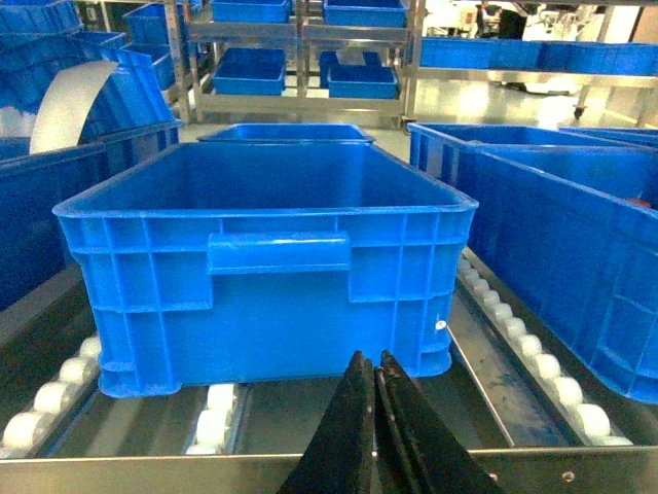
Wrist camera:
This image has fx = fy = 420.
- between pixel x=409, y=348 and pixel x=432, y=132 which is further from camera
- Pixel x=432, y=132
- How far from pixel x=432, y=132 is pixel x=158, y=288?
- 29.5 inches
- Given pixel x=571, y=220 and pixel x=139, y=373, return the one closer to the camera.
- Pixel x=139, y=373
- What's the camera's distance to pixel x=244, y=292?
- 12.7 inches
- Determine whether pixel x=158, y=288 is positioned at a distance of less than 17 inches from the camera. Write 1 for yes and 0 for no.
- 1
